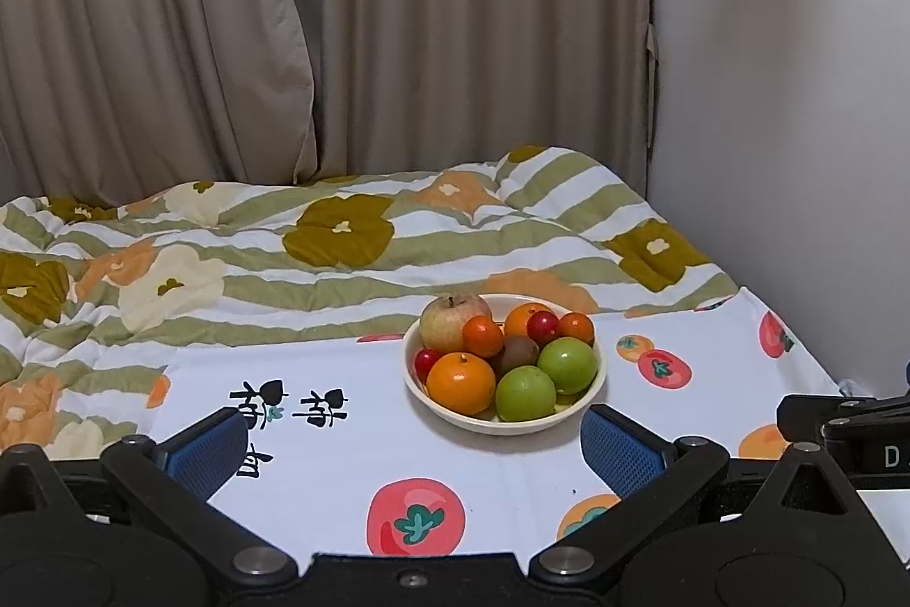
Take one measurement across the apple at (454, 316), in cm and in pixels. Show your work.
True size ≈ 7.0 cm
Endpoints: (427, 347), (474, 294)
Apparent size = √((474 - 427)² + (347 - 294)²) = 71 px
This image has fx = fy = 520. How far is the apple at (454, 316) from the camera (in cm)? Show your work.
Depth = focal length × true size / apparent size = 520 × 7.0 / 71 = 51.3 cm
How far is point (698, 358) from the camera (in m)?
0.51
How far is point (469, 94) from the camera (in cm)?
145.5
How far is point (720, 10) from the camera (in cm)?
99.5
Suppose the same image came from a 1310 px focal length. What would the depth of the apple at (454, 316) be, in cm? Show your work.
Depth = focal length × true size / apparent size = 1310 × 7.0 / 71 = 129.2 cm
